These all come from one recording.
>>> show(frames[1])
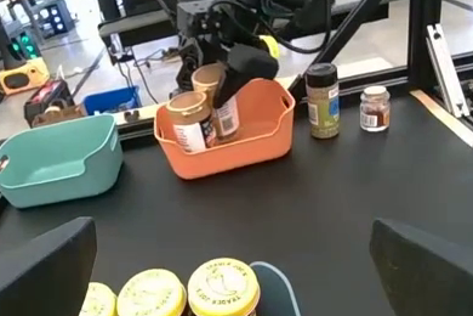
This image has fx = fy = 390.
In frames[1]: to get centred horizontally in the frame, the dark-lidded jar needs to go left.
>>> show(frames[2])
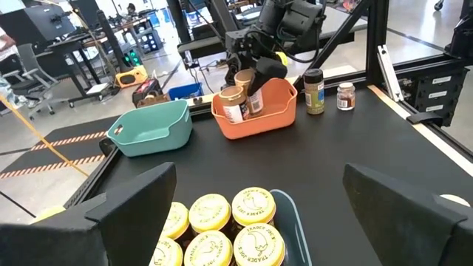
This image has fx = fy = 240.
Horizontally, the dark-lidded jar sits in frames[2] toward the right.
